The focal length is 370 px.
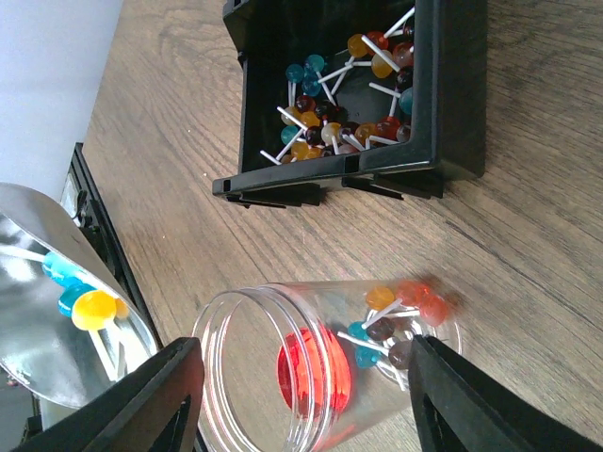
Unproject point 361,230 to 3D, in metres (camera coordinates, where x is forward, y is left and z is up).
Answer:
(0.239, -0.040, -0.003)

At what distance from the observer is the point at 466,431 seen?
0.07 meters

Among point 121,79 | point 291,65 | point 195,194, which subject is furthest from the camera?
point 121,79

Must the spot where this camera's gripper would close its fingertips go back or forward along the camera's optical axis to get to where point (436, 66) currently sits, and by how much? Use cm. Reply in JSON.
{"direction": "forward", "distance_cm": 3.2}

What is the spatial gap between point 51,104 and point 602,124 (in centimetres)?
83.6

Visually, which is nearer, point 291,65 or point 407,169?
point 407,169

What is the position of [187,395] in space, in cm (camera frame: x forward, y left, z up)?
(8.5, 2.6, -4.0)

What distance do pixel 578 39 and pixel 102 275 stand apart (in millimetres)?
221

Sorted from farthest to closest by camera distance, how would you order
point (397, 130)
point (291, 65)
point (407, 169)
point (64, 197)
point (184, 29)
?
point (64, 197) > point (184, 29) > point (291, 65) > point (397, 130) > point (407, 169)

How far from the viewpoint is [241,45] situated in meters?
0.26

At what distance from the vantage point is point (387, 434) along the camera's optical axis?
0.700 feet

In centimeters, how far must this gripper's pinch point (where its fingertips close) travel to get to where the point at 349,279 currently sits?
15.1

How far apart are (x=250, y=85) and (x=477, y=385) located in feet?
0.82

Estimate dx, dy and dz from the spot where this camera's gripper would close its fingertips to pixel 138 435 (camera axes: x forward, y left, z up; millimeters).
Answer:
(-33, 29, -2)

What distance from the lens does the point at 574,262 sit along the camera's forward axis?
0.16 m

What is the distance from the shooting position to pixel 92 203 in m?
0.62

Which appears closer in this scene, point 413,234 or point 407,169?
point 407,169

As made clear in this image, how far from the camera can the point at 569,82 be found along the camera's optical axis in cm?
16.5

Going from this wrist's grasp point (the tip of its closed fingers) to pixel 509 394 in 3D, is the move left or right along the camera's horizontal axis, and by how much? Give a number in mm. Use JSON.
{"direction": "right", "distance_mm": 35}

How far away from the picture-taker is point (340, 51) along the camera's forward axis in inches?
10.17

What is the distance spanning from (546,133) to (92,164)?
71.0 centimetres

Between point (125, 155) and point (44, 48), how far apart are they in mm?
295

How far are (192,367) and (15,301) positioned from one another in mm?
105

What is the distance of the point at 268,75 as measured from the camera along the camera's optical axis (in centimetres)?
27.7

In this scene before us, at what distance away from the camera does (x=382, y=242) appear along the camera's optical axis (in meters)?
0.23

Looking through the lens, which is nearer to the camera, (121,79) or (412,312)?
(412,312)

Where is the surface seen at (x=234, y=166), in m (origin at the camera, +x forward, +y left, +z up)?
(0.348, 0.062, 0.056)
